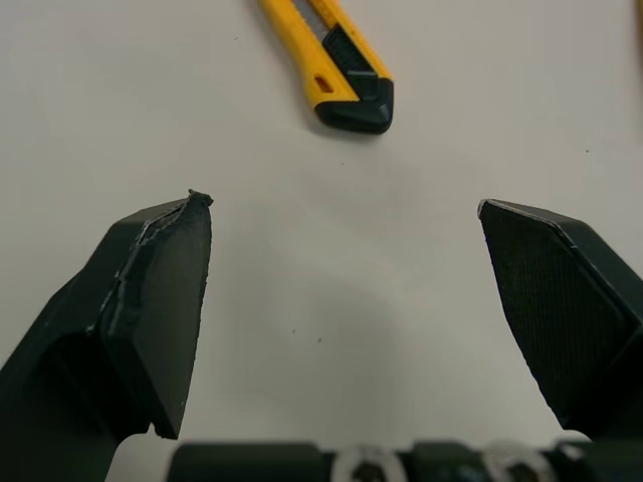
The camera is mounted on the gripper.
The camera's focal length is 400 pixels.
sensor-to-yellow utility knife at pixel (331, 70) distance (inches): 5.9
distance from camera to point (340, 198) (inches): 5.9
closest to lens, point (517, 299) or point (367, 114): point (517, 299)
point (547, 293) camera distance (inches): 2.8
